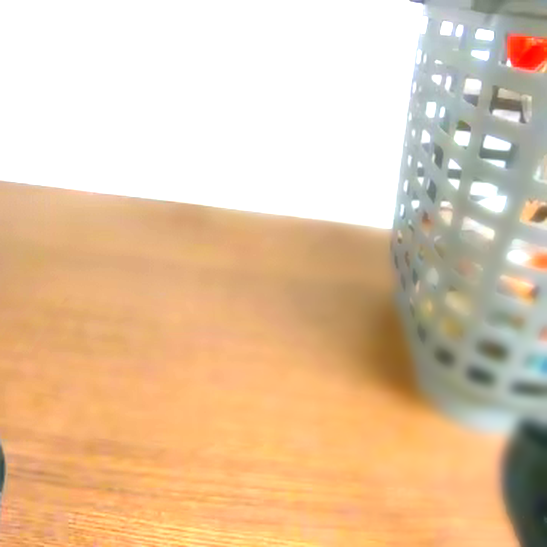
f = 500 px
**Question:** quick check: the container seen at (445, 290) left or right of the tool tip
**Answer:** right

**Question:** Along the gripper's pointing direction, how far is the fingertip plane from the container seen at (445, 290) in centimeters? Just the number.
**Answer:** 19.8

